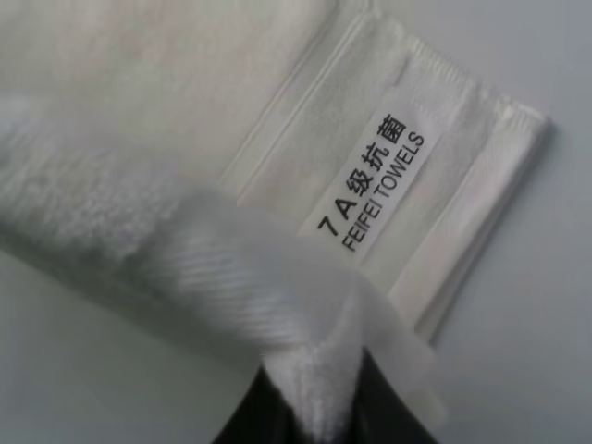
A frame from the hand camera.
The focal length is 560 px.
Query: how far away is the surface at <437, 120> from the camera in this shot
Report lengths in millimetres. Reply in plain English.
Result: The camera sees the surface at <437, 120> at a depth of 244 millimetres.
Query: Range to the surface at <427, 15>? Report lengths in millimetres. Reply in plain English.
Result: From where the picture was taken, the surface at <427, 15> is about 249 millimetres away.
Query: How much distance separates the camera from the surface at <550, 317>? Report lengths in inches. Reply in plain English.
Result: From where the picture was taken, the surface at <550, 317> is about 9.7 inches away.
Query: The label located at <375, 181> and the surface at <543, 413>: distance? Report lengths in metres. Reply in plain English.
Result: The real-world distance between the label located at <375, 181> and the surface at <543, 413> is approximately 0.124 metres.
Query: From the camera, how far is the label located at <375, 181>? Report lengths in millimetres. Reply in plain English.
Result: The label located at <375, 181> appears at a camera distance of 240 millimetres.
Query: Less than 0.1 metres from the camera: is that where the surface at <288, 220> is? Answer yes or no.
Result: No.
